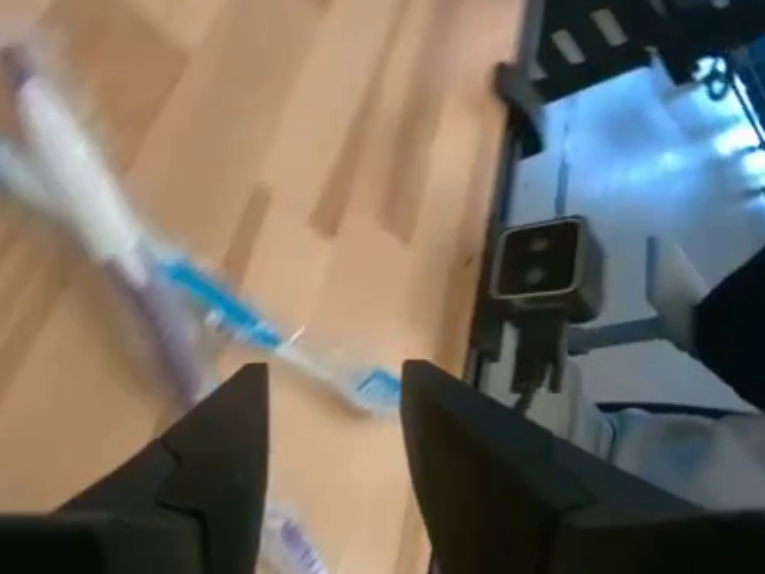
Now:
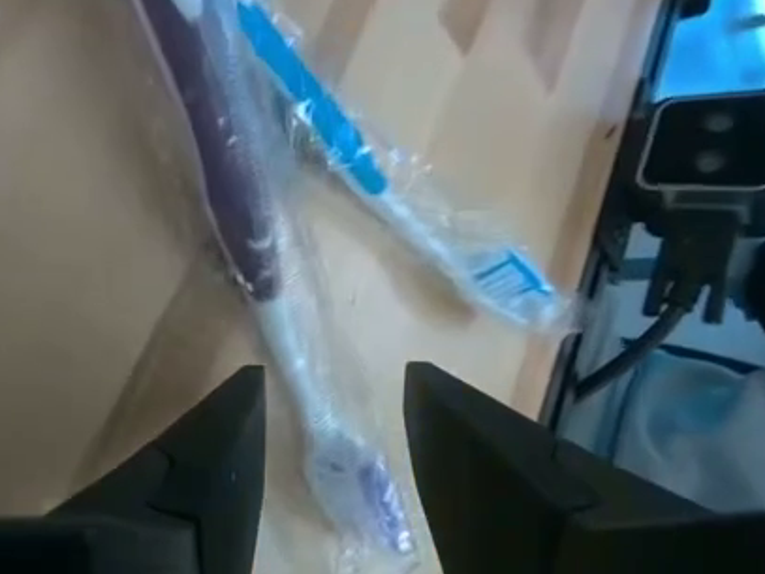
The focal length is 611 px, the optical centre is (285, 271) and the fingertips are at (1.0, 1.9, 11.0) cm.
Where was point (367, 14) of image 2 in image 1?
[255, 238]
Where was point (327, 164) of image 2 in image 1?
[237, 338]
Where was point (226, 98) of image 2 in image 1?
[164, 323]
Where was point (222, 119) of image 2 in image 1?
[166, 333]
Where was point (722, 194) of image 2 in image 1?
[547, 297]
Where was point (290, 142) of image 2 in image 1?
[210, 331]
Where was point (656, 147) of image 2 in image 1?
[503, 267]
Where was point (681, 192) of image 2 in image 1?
[522, 298]
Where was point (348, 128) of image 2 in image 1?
[249, 313]
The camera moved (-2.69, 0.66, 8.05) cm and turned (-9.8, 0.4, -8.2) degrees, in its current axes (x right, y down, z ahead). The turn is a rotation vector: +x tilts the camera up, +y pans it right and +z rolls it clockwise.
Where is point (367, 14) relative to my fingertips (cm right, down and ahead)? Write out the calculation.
Same point in image 1: (255, 238)
Lens distortion: small
Corrected for the turn = (255, 238) rotated by (9.8, -0.4, 8.2) degrees = (263, 127)
Shift in y = 127 - 14 = 113 px
Pixels from centre = 127 - 271 = -144 px
Depth = (focal length * move down - pixels from centre * move ahead) / shift = (611 * 0.66 - (-144) * 8.05) / 113 = (403.26 - (-1159.2)) / 113 = 1562.46 / 113 = 13.8 cm
Right of the camera = (x - centre x) * depth / focal length = (367 - 285) * 13.8 / 611 = 1.9 cm
Down from the camera = (y - centre y) * depth / focal length = (14 - 271) * 13.8 / 611 = -5.8 cm
From the fingertips = (right, down, depth) - fingertips = (1.9, -5.8, 13.8) - (1.0, 1.9, 11.0) = (0.9, -7.7, 2.8) cm
Between the fingers? no
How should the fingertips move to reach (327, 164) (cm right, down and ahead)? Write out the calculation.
Same point in image 1: (237, 338)
Lens distortion: small
Corrected for the turn = (237, 338) rotated by (9.8, -0.4, 8.2) degrees = (231, 226)
Shift in x = 231 - 327 = -96 px
Pixels from centre = 231 - 285 = -54 px
Depth = (focal length * move right - pixels from centre * move ahead) / shift = (611 * (-2.69) - (-54) * 8.05) / (-96) = (-1643.59 - (-434.7)) / (-96) = -1208.89 / (-96) = 12.6 cm
Right of the camera = (x - centre x) * depth / focal length = (327 - 285) * 12.6 / 611 = 0.9 cm
Down from the camera = (y - centre y) * depth / focal length = (164 - 271) * 12.6 / 611 = -2.2 cm
From the fingertips = (right, down, depth) - fingertips = (0.9, -2.2, 12.6) - (1.0, 1.9, 11.0) = (-0.1, -4.1, 1.6) cm
Between the fingers? no
